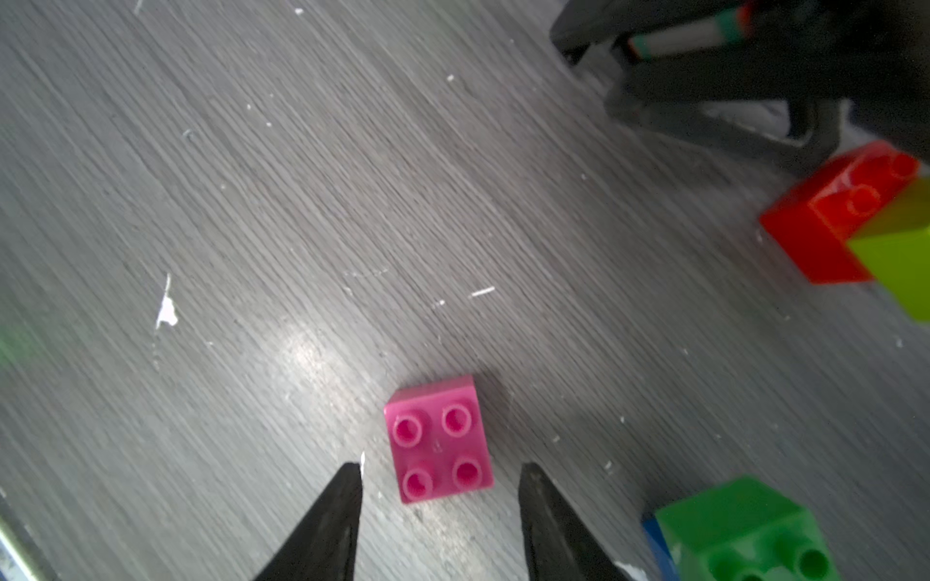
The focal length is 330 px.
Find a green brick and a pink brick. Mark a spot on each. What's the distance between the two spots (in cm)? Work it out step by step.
Green brick: pixel (740, 528), depth ≈ 8.6 cm
Pink brick: pixel (437, 437), depth ≈ 10.4 cm
Offset in the image plane ≈ 8.2 cm
Depth offset = 10.4 − 8.6 = 1.8 cm
Distance = √(offset in the image plane² + depth offset²) = √(8.2² + 1.8²) = 8.4 cm
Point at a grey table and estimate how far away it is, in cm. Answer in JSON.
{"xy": [201, 201], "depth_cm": 12.8}
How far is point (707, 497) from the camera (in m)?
0.100
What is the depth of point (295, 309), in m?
0.126
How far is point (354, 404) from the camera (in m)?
0.124
